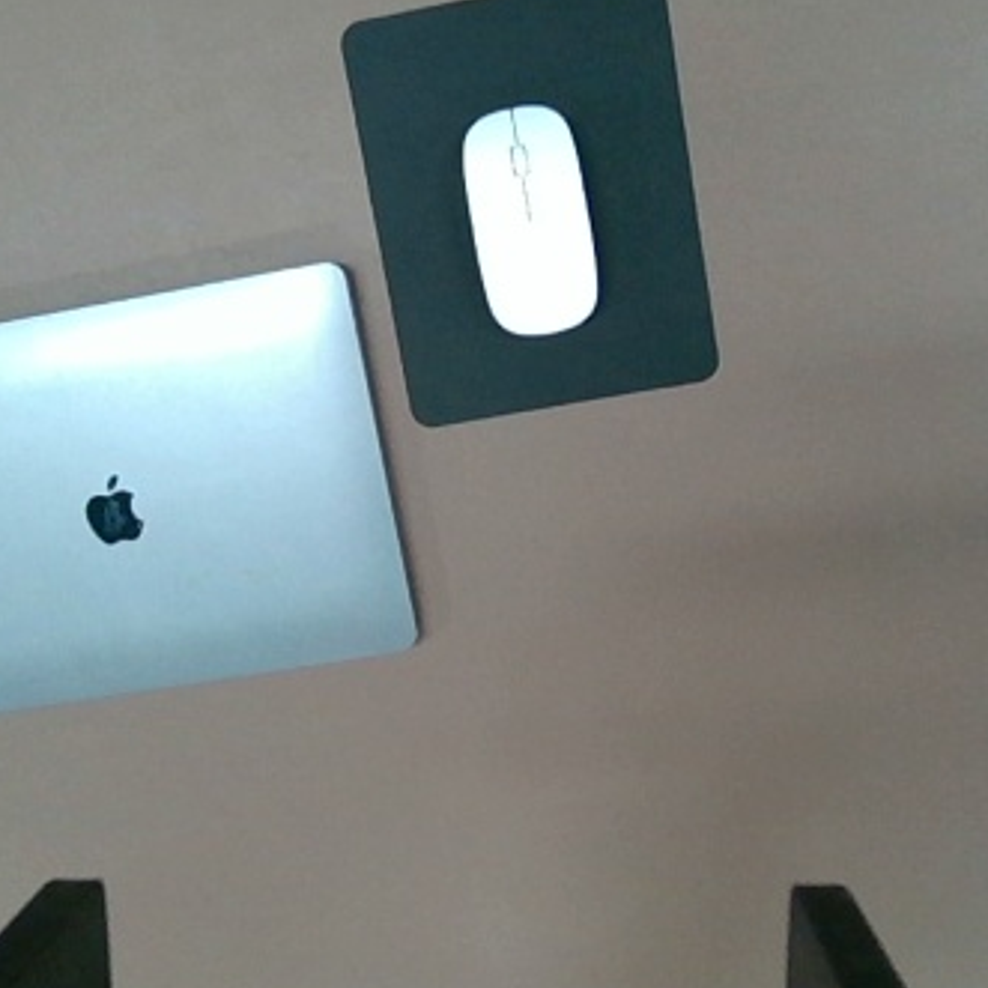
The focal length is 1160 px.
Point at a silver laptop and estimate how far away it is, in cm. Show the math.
Pixel: (114, 496)
Opposite edges: (73, 313), (143, 688)
Apparent size = √((143 − 73)² + (688 − 313)²) = 381 px
Physical size ≈ 20.9 cm
Depth = focal length × physical size ÷ apparent size = 1160 × 20.9 ÷ 381 = 63.6 cm
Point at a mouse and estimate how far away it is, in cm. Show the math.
Pixel: (526, 198)
Opposite edges: (511, 110), (550, 333)
Apparent size = √((550 − 511)² + (333 − 110)²) = 226 px
Physical size ≈ 11.1 cm
Depth = focal length × physical size ÷ apparent size = 1160 × 11.1 ÷ 226 = 57.0 cm
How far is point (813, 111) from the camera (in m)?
0.581
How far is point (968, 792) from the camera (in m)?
0.652
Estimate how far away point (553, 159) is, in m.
0.572
